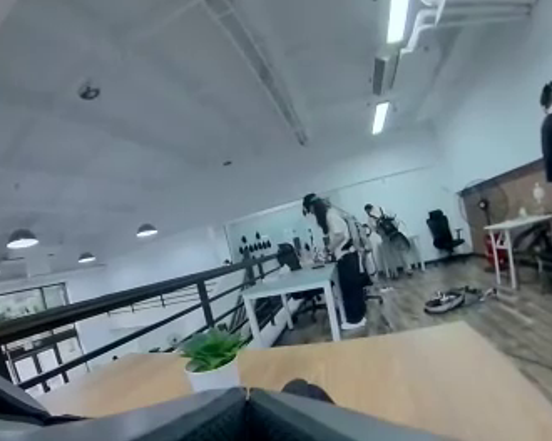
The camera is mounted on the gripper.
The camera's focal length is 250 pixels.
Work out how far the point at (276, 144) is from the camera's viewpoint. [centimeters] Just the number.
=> 608.3
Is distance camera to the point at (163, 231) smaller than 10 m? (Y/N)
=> Y
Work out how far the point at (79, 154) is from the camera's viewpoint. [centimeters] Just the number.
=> 386.7
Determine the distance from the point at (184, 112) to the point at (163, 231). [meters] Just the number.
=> 3.051
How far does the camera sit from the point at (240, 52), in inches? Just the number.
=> 111.1
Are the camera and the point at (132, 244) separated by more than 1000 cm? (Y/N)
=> N
